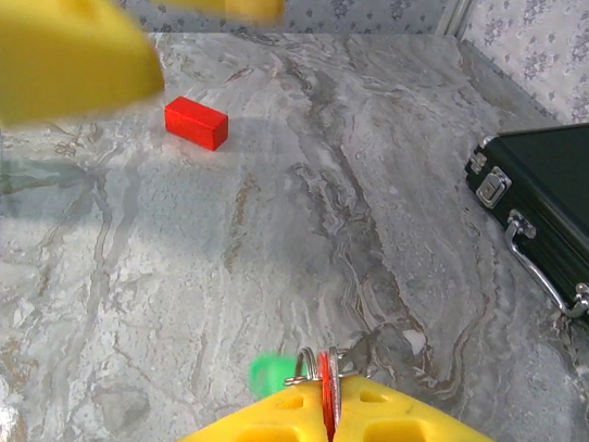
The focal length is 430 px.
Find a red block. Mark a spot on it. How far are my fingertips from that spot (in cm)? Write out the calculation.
Where the fingertips would meet: at (330, 401), depth ≈ 9.3 cm
Red block: at (197, 123), depth ≈ 42.9 cm
Ahead = object depth - fingertip depth = 42.9 - 9.3 = 33.6 cm
Right of the fingertips ≈ -13.1 cm
Down from the fingertips ≈ -15.4 cm
Total distance = √(ahead² + right² + down²) = √(33.6² + (-13.1)² + (-15.4)²) = 39.2 cm
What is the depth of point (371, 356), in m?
0.331
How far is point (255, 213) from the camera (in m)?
0.403
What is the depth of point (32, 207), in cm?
35.7
